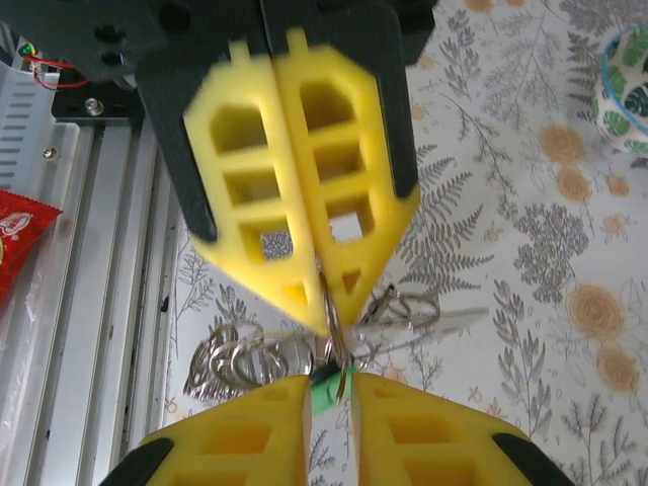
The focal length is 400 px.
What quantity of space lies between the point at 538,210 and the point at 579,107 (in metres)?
0.121

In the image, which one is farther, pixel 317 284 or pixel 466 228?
pixel 466 228

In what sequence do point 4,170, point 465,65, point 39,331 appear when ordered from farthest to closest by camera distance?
point 465,65 → point 4,170 → point 39,331

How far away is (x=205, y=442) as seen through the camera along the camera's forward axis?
6.4 centimetres

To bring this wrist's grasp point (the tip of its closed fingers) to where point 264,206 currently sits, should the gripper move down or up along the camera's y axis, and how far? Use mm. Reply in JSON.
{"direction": "up", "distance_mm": 43}

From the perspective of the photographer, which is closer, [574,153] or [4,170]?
[4,170]

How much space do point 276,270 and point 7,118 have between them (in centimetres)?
35.6

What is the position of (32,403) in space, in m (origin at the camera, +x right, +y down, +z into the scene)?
(-0.187, 0.102, 0.249)

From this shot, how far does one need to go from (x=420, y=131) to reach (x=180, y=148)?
0.291 meters

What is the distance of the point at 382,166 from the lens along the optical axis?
8.5 cm

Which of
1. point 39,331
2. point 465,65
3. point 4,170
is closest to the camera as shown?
point 39,331

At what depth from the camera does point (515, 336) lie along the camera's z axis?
0.282m

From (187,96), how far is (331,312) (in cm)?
5.5

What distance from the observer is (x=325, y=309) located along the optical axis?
9.2 cm

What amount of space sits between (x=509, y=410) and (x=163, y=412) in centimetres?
22.8

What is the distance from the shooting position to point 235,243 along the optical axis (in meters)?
0.086

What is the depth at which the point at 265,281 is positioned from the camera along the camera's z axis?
89 millimetres

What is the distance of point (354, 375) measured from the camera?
0.087 m

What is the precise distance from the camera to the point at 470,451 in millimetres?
59

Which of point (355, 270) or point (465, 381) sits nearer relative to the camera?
point (355, 270)

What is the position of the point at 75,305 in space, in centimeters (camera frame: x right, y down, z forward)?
(-17.4, 4.3, 27.2)

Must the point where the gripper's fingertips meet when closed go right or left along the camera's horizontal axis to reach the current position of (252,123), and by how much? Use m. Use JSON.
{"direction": "left", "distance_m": 0.017}

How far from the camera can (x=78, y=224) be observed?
11.46 inches

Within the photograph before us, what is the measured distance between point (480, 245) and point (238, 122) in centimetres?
26.1

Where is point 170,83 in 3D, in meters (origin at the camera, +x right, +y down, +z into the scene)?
(-0.031, -0.031, 0.077)

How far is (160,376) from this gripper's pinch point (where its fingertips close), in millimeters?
206

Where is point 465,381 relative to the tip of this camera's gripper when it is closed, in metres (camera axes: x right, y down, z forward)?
(0.093, 0.059, 0.176)
